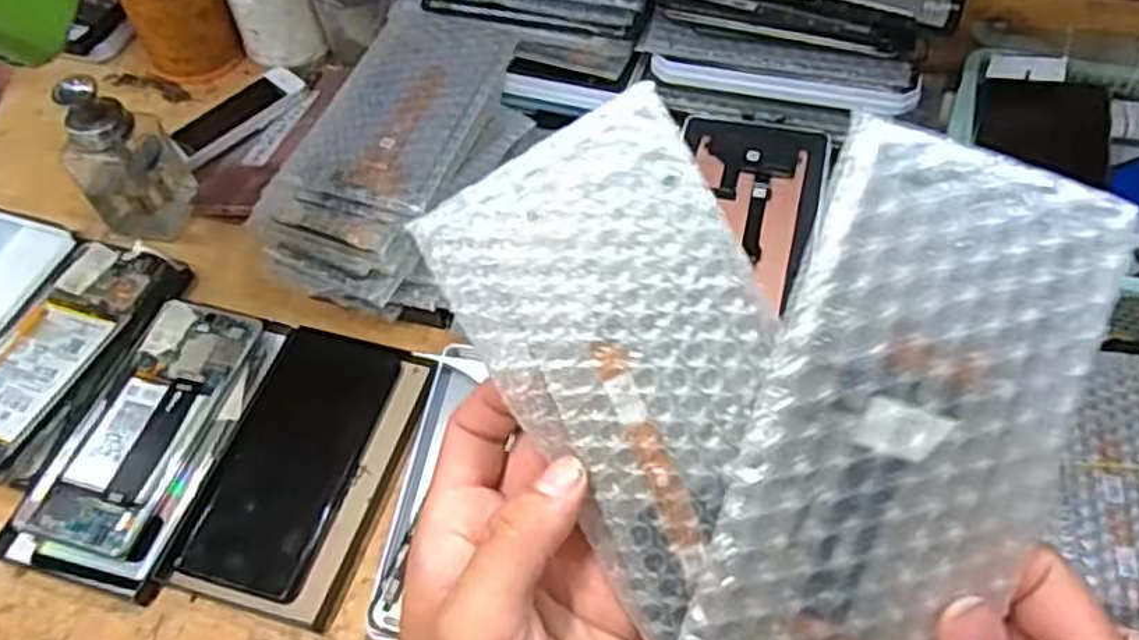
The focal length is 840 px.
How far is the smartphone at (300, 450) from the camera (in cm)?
50.4
